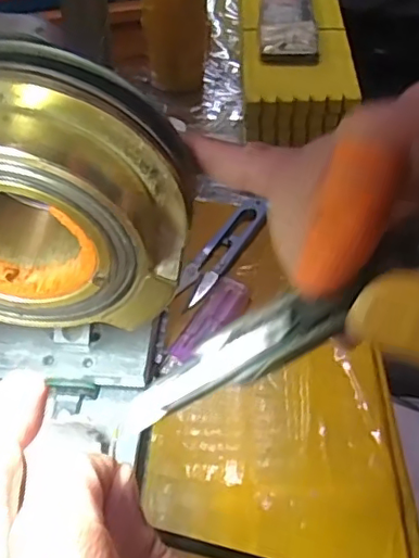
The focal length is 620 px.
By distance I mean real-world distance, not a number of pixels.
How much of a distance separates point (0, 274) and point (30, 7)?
38.3 cm

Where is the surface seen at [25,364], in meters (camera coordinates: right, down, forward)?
(-0.093, 0.042, 0.317)

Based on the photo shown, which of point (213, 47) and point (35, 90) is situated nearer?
point (35, 90)

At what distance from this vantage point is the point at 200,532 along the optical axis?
0.993 feet

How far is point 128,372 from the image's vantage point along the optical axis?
0.315 m

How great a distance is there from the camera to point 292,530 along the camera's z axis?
30.4cm

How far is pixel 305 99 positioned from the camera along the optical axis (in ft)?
1.395

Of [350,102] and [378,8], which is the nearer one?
[350,102]

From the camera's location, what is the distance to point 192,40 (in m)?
0.503

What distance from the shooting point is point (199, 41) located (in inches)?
19.88

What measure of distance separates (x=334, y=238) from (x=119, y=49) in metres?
0.493

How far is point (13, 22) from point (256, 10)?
33.9 cm

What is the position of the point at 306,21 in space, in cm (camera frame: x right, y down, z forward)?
(7.8, -20.7, 47.5)

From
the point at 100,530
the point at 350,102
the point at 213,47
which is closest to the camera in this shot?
the point at 100,530

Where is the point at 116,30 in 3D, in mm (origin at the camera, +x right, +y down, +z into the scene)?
(-90, -240, 574)

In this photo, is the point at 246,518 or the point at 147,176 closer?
the point at 147,176

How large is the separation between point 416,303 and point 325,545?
182 millimetres

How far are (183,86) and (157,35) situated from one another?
0.171ft

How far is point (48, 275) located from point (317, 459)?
0.544 ft

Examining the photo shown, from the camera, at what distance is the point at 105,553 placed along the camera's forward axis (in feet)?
0.479

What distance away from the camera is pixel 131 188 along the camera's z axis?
8.71 inches

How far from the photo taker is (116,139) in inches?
8.03

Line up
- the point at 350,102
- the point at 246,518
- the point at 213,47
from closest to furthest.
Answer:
the point at 246,518, the point at 350,102, the point at 213,47
